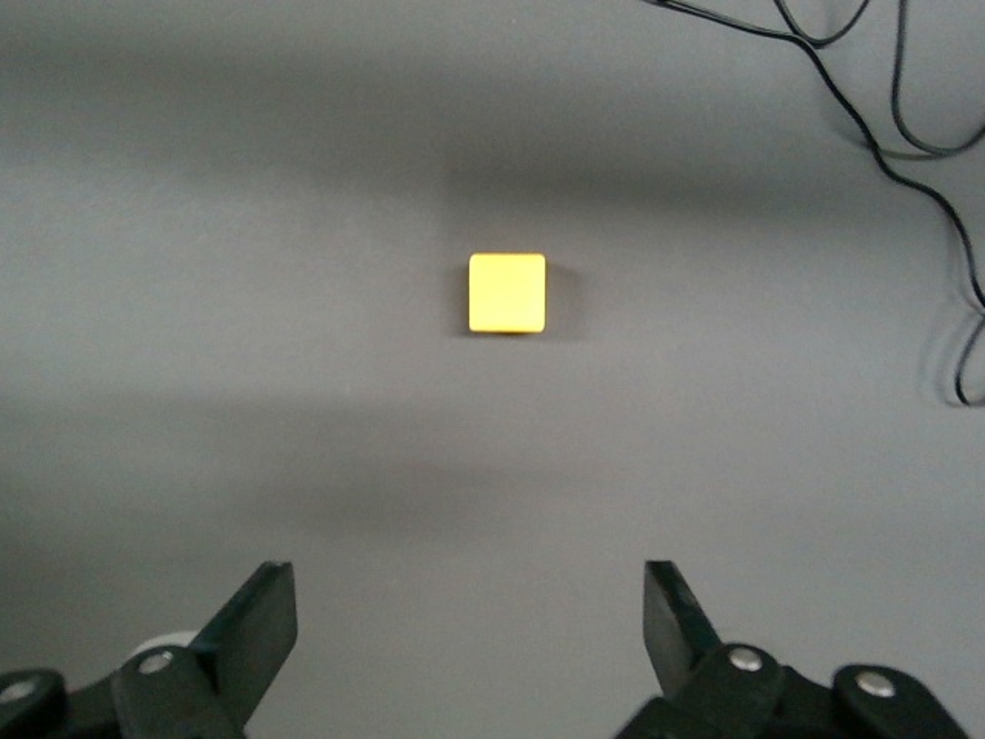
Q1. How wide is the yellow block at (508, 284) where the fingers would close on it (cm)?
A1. 5.0 centimeters or so.

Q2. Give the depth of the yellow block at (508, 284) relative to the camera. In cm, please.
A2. Roughly 39.9 centimeters from the viewpoint.

